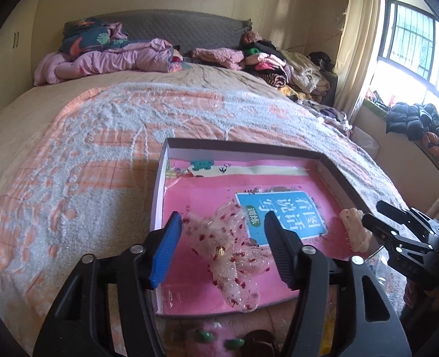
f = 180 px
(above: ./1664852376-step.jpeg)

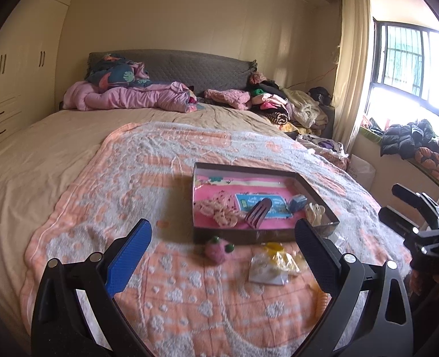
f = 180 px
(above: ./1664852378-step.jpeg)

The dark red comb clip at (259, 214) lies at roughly 33.8 centimetres from the camera.
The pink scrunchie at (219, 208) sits 31.3 centimetres from the camera.
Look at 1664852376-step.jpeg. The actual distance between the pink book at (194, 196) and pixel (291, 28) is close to 265.7 centimetres.
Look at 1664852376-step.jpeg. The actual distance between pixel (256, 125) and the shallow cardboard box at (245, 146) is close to 19.4 centimetres.
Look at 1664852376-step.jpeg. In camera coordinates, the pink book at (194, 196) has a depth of 22.1 centimetres.
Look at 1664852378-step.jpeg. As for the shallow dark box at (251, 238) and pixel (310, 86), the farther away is pixel (310, 86).
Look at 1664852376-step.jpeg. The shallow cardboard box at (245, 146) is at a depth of 28.3 centimetres.
